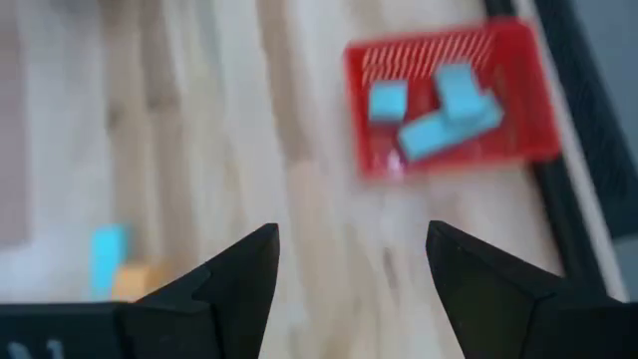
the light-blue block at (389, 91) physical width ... 1.3 in
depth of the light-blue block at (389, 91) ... 10.7 in
